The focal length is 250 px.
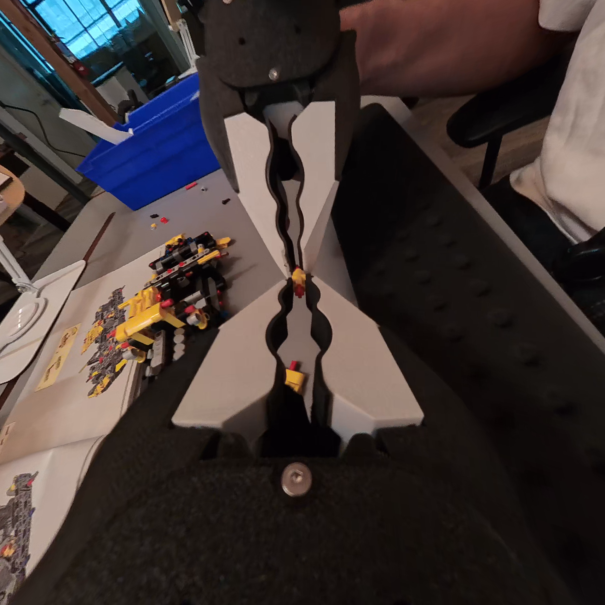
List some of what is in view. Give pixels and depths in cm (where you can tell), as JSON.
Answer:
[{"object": "model", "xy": [183, 294]}, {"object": "blue bin", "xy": [157, 157], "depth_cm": 42.9}, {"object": "forearm", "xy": [425, 49], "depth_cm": 22.4}]

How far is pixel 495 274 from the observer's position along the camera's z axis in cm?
15.0

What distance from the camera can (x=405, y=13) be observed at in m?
0.209

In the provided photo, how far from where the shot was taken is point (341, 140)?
0.466ft

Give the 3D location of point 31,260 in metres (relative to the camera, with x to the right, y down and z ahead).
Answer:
(-2.922, -0.450, 2.735)

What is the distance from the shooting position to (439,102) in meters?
1.586

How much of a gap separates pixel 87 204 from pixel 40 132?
515.9 centimetres

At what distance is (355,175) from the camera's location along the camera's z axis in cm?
26.0

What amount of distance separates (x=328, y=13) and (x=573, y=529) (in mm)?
246

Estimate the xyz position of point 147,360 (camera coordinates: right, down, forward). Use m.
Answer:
(-0.138, 0.052, 0.226)

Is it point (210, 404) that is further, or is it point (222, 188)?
point (222, 188)

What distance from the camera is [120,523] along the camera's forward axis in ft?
0.144

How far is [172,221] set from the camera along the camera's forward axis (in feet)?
1.377

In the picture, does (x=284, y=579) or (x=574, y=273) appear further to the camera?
(x=574, y=273)

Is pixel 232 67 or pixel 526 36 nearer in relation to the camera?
pixel 232 67

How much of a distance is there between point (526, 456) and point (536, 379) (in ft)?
0.111

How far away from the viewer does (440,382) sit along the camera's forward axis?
75 millimetres

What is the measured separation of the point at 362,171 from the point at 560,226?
17.6cm
